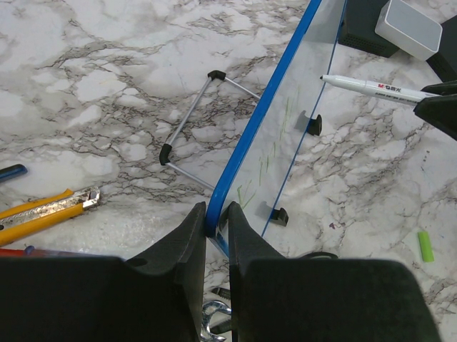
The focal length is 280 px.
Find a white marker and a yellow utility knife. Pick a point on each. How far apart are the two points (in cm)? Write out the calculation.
White marker: pixel (376, 89), depth ≈ 19.2 cm
Yellow utility knife: pixel (27, 219), depth ≈ 27.6 cm
Difference across the image ≈ 32.1 cm
Depth difference = 27.6 - 19.2 = 8.4 cm
Straight-line distance = sqrt(difference across the image^2 + depth difference^2) = sqrt(32.1^2 + 8.4^2) = 33.2 cm
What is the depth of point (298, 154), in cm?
38.5
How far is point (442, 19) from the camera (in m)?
0.550
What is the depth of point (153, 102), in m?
0.353
